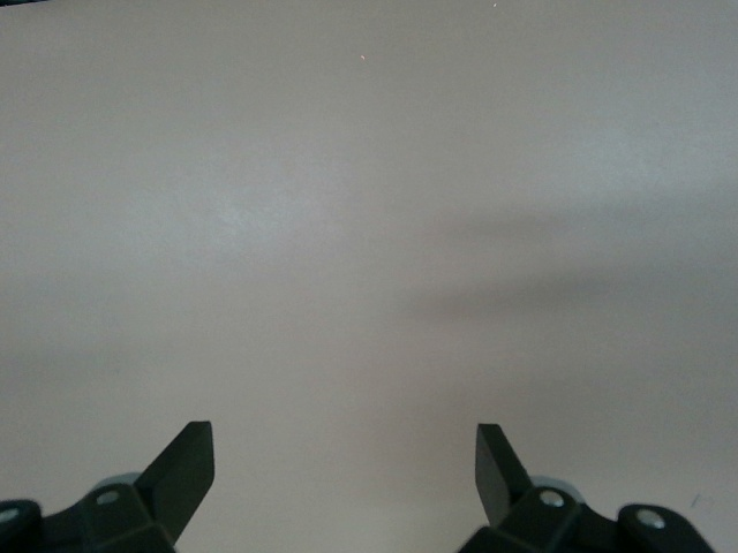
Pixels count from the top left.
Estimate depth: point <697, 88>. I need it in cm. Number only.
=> 48.7
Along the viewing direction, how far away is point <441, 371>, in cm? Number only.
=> 55.5
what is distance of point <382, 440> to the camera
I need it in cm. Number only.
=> 57.3
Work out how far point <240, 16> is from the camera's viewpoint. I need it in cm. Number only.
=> 51.4
